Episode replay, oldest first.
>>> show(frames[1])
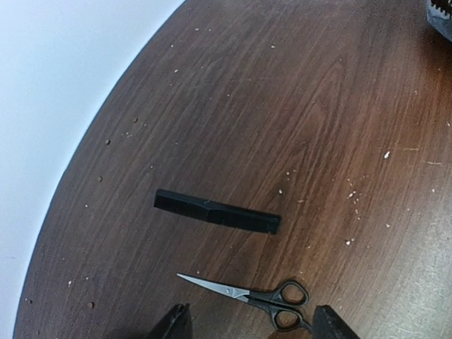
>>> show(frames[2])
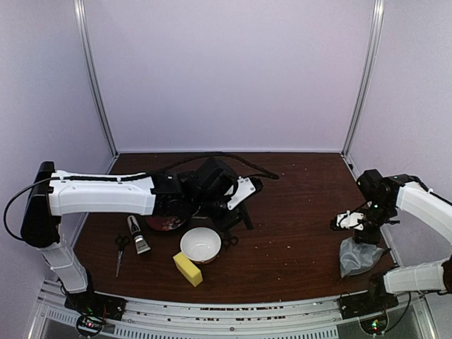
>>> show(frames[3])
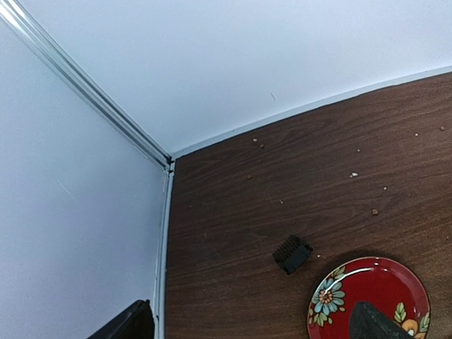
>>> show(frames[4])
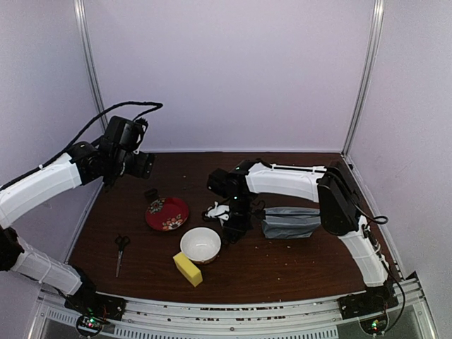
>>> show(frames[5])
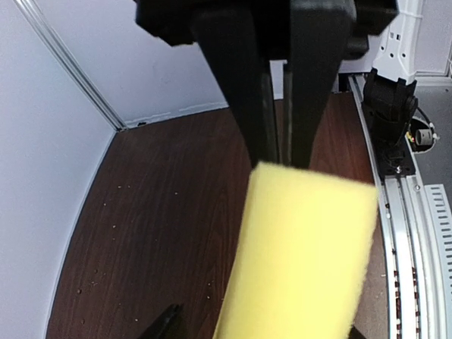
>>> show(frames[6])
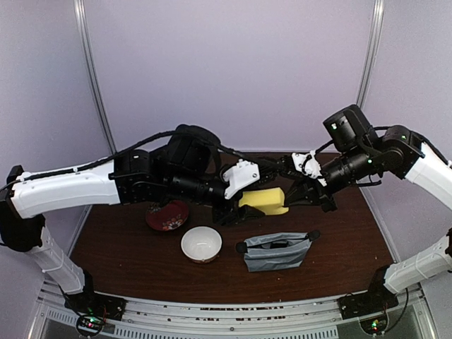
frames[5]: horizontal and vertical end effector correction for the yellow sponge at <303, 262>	0.4 inches right, 2.0 inches up.
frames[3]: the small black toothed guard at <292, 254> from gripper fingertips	10.7 inches.
